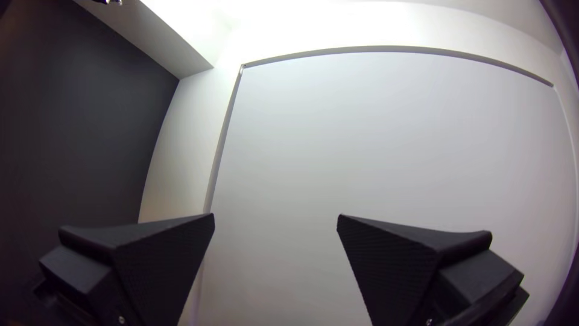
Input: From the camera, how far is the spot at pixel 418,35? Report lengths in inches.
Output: Roughly 24.3 in from the viewpoint.
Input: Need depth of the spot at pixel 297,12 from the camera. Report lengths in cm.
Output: It's roughly 93.7 cm from the lens.
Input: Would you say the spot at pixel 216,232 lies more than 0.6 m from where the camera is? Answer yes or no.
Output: Yes.
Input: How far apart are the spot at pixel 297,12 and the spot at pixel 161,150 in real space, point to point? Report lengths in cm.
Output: About 111.5 cm.
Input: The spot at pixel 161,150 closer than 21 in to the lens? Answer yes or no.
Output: No.
